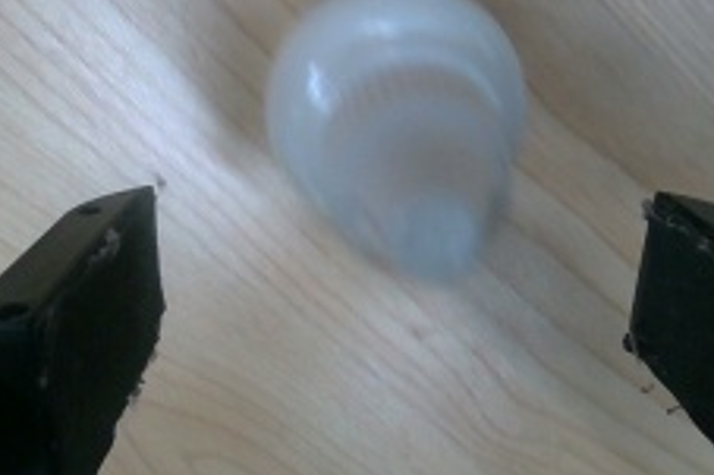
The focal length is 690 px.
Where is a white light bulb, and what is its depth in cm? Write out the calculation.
Position in the image: (394, 139)
Edges: (278, 55), (509, 170)
Size in pixels = sqrt((509 - 278)^2 + (170 - 55)^2) = 258 px
Physical size ≈ 4.8 cm
Depth = focal length * physical size / size in pixels = 690 * 4.8 / 258 = 12.8 cm
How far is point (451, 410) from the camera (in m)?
0.150
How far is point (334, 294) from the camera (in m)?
0.140
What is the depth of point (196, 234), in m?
0.136
